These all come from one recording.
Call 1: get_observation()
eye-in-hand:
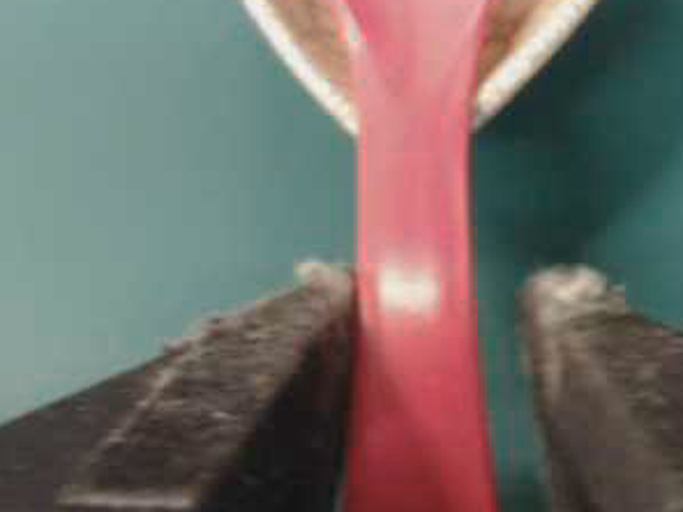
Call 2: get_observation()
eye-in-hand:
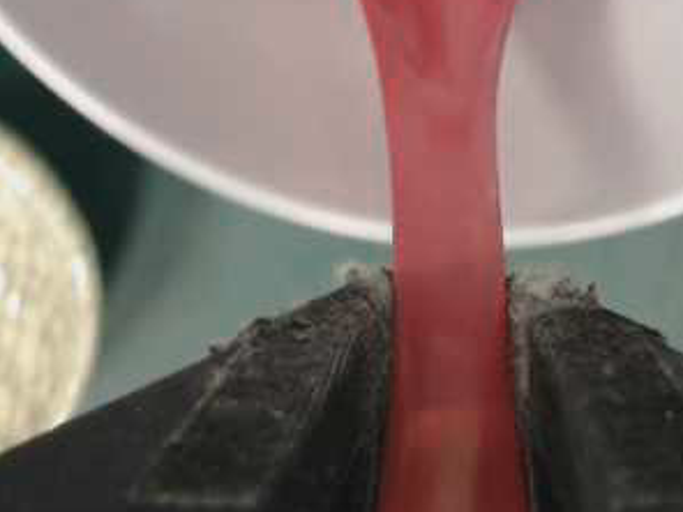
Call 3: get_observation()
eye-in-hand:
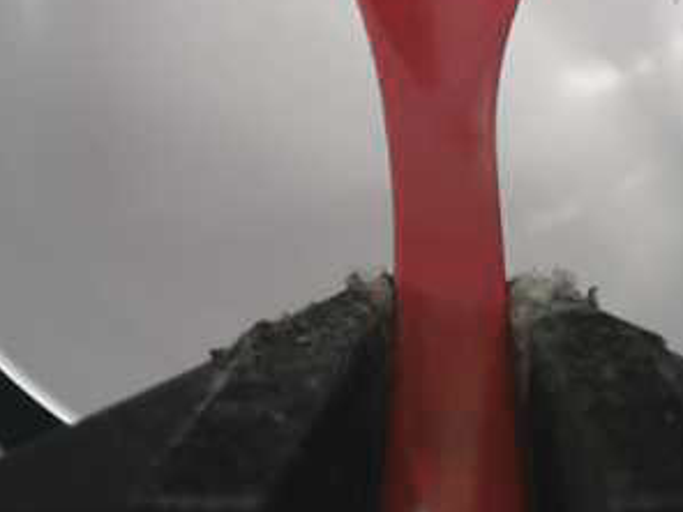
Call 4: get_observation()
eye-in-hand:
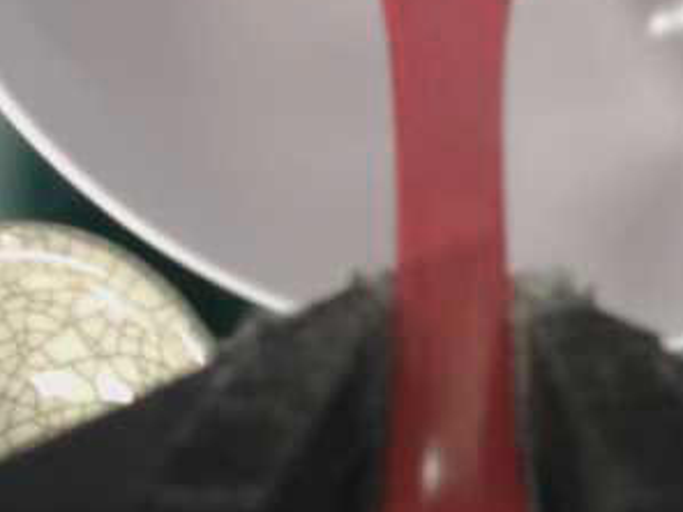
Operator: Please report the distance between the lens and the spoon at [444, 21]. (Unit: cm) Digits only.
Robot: 16.1
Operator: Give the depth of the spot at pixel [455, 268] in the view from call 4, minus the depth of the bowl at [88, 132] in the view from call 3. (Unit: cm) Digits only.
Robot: -7.5
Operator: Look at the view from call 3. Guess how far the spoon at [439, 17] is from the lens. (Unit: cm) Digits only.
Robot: 16.5
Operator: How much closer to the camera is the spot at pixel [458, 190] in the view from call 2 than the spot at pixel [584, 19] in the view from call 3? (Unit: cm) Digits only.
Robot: 7.7
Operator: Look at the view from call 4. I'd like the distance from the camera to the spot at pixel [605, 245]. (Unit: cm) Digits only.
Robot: 20.9
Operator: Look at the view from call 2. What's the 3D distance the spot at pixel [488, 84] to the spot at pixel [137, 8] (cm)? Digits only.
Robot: 5.9
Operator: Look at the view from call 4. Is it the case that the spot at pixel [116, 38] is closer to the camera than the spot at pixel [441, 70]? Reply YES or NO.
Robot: NO
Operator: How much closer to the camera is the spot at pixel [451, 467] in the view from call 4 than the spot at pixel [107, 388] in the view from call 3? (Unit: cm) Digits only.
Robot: 5.8
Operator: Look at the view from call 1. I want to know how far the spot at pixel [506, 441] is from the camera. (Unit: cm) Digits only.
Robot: 19.6
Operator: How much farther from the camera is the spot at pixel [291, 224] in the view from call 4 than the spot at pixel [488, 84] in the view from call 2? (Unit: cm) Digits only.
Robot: 3.8
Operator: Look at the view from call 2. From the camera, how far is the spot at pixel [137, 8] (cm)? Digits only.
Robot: 20.3
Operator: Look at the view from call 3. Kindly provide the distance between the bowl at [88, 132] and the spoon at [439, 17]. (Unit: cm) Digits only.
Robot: 8.3
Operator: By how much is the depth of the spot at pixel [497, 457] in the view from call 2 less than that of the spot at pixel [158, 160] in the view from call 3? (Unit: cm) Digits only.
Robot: 8.5
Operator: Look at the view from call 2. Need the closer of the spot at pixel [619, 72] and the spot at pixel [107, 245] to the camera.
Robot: spot at pixel [619, 72]
